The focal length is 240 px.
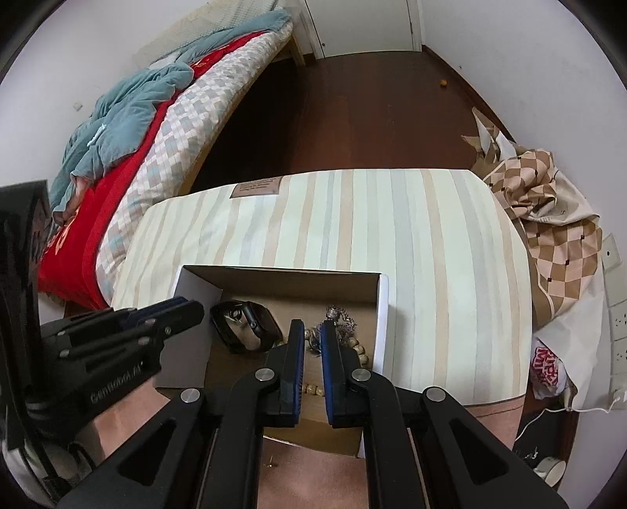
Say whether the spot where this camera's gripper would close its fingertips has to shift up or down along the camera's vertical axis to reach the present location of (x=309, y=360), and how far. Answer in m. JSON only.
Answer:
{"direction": "down", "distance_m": 0.048}

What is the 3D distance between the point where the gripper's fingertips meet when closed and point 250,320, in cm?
9.0

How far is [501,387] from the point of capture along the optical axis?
14.4 cm

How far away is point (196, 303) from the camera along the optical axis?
0.541 feet

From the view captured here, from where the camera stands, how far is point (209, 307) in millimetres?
231

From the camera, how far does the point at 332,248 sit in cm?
24.2

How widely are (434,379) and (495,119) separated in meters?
1.209

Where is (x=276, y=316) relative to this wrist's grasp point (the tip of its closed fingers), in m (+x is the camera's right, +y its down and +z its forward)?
(-0.036, 0.012, 0.098)

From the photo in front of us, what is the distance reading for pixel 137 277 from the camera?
311 millimetres

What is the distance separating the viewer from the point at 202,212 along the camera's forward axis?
0.318m

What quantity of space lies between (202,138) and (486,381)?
688 millimetres

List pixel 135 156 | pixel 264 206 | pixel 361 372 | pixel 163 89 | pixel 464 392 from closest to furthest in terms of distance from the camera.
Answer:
pixel 361 372 < pixel 464 392 < pixel 264 206 < pixel 135 156 < pixel 163 89

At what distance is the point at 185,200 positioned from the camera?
345 mm

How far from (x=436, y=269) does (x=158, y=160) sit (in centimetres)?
57.4

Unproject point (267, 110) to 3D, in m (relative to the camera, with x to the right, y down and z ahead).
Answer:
(-0.273, -0.946, 1.228)

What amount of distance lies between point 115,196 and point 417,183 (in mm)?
557

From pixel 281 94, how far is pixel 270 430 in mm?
1704

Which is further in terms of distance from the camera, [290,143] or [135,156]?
[290,143]

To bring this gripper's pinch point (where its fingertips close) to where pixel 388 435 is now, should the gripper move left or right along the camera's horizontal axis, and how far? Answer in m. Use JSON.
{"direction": "right", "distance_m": 0.018}

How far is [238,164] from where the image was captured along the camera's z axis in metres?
1.047

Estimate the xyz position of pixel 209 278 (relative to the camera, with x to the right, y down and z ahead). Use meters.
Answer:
(-0.099, 0.012, 0.217)

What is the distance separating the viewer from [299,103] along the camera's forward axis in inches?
45.99

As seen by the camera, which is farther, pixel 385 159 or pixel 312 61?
pixel 312 61

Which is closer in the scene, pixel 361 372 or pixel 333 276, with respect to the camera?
pixel 361 372

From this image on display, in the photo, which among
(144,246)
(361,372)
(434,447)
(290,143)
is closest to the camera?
(434,447)

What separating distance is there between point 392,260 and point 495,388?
0.159 m

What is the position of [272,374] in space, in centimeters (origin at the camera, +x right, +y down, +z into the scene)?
(-1.3, 3.6, 7.4)
